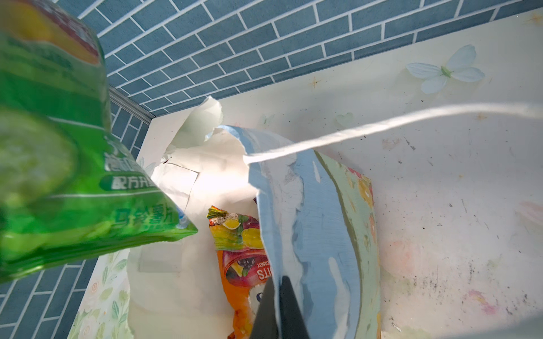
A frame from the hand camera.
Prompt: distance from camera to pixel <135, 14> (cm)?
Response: 44.3 centimeters

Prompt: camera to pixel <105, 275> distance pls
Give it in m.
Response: 0.545 meters

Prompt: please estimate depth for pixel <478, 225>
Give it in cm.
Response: 26.4 centimeters

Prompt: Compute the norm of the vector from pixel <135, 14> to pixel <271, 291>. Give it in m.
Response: 0.625 meters

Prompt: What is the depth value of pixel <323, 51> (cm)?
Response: 46.7 centimeters

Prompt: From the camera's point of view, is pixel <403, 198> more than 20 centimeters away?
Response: yes

